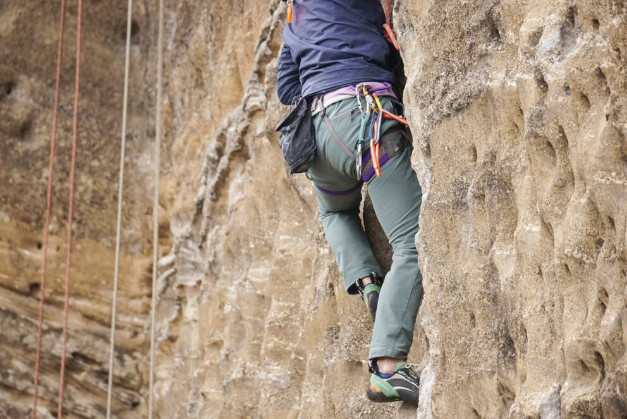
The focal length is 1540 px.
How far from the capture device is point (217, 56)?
1065 centimetres

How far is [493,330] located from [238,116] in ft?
18.1

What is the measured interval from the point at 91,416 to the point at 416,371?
6561mm

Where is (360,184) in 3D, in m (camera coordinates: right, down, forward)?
(0.17, -0.09, 5.55)

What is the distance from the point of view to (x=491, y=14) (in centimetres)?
452

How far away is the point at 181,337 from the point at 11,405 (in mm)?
1340

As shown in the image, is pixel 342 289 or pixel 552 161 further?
pixel 342 289

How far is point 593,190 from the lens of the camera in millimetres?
3652

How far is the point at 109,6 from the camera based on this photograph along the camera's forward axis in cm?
1248

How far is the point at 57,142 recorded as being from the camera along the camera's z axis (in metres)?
11.8

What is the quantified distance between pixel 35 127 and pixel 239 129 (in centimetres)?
274

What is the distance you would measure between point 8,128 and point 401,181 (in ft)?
22.6

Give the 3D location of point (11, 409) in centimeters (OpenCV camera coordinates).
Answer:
(-212, 141, 1085)

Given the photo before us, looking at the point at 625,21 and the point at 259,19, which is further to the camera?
the point at 259,19

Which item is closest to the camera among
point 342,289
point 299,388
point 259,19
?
point 342,289

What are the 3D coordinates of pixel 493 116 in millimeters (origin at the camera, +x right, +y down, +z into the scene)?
(525, -271, 4508)

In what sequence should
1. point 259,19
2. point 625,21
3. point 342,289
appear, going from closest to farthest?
point 625,21
point 342,289
point 259,19

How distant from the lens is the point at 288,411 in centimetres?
786

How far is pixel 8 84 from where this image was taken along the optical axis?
11.6 metres

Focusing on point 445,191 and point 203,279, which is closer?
point 445,191

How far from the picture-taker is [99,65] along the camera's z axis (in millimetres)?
12296

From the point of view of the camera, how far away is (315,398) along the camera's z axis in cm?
666

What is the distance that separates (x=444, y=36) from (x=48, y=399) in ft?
22.9
